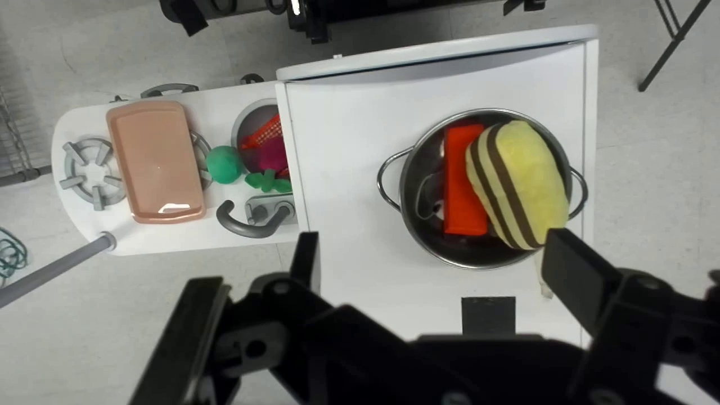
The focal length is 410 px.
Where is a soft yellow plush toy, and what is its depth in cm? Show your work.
Location: (513, 175)
Opposite edges: (482, 203), (556, 165)
Size in pixels = √((556 − 482)² + (203 − 165)²) = 83 px
Real size ≈ 5.4 cm
Depth = focal length × real size ÷ size in pixels = 410 × 5.4 ÷ 83 = 26.7 cm
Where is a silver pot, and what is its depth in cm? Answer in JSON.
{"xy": [471, 252], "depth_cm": 33.4}
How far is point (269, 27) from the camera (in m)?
1.115
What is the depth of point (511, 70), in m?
0.334
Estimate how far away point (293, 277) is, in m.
0.122
